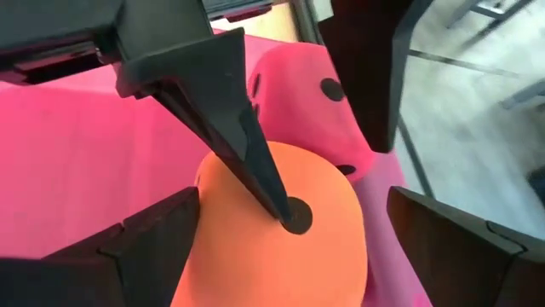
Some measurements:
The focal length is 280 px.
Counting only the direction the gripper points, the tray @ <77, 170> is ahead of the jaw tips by six centimetres.
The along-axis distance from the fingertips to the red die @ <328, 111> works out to six centimetres.
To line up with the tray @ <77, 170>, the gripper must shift left.
